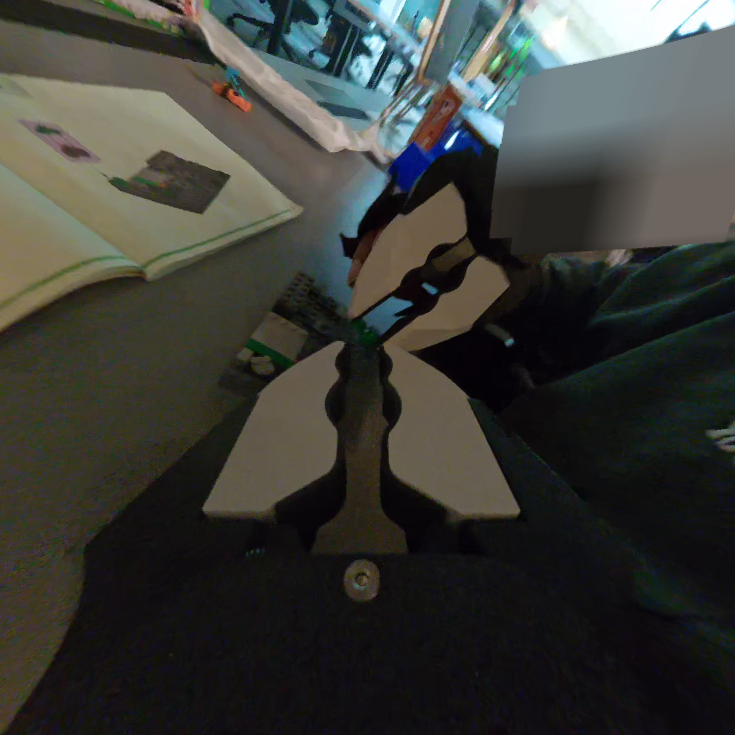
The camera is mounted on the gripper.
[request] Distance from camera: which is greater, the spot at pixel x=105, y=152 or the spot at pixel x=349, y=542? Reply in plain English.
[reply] Given the spot at pixel x=105, y=152 and the spot at pixel x=349, y=542, the farther one from the lens is the spot at pixel x=105, y=152.
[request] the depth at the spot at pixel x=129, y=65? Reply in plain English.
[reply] The distance between the lens and the spot at pixel x=129, y=65 is 31.0 centimeters.
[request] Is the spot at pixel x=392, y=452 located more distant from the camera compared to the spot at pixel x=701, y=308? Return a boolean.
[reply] false
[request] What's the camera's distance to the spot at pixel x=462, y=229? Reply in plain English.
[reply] From the viewpoint of this photo, the spot at pixel x=462, y=229 is 16.5 centimeters away.
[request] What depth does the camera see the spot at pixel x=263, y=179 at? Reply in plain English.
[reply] The spot at pixel x=263, y=179 sits 32.8 centimeters from the camera.
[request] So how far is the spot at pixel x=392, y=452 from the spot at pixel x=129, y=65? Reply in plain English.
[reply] The segment joining the spot at pixel x=392, y=452 and the spot at pixel x=129, y=65 has a length of 47.0 centimeters.
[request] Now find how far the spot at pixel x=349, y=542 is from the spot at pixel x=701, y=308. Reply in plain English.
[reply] From the spot at pixel x=701, y=308 to the spot at pixel x=349, y=542 it is 30.8 centimeters.
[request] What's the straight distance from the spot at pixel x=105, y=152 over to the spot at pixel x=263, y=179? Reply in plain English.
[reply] The spot at pixel x=105, y=152 and the spot at pixel x=263, y=179 are 13.7 centimeters apart.
